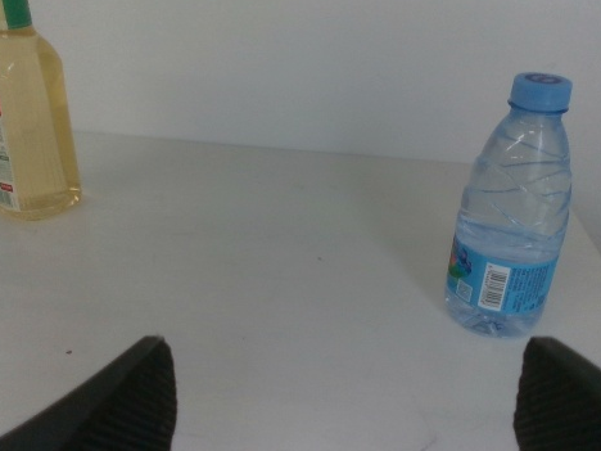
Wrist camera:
The blue cap, relative to the gripper: left side or right side? -> right
which way to nudge the arm for the bottle at <513, 217>, left or right -> right
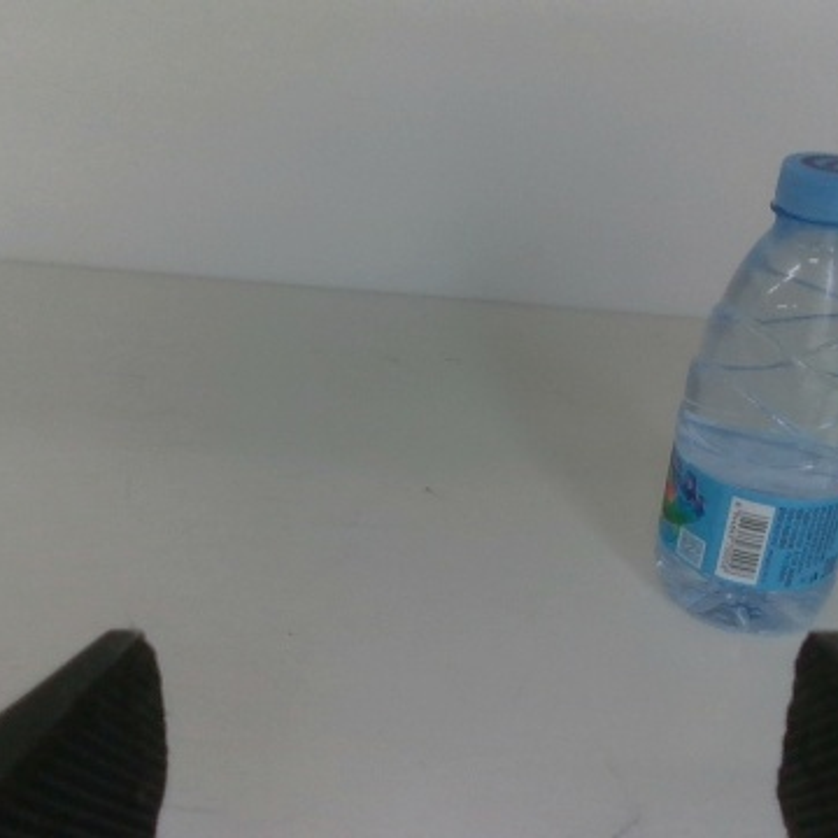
The blue cap, relative to the gripper: left side or right side? -> right
which way to nudge the arm for the bottle, left or right -> right
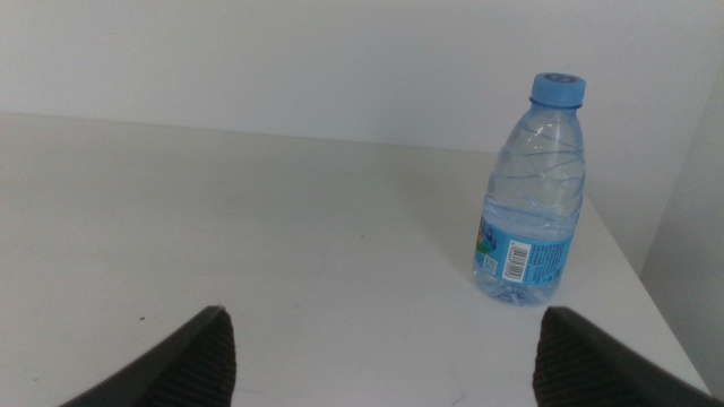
The blue cap, relative to the gripper: left side or right side? -> right
which way to nudge the arm for the bottle, left or right -> right
